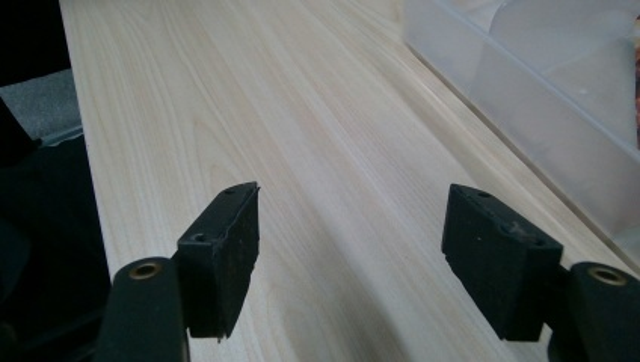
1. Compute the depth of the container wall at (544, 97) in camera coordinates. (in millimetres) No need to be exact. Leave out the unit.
140
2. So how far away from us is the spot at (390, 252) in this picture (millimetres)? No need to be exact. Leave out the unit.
157
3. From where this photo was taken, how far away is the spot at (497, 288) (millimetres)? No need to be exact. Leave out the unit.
75
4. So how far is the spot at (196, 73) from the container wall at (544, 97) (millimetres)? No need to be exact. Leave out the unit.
215
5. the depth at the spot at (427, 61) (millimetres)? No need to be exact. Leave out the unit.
213
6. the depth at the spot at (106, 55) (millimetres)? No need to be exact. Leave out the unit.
258
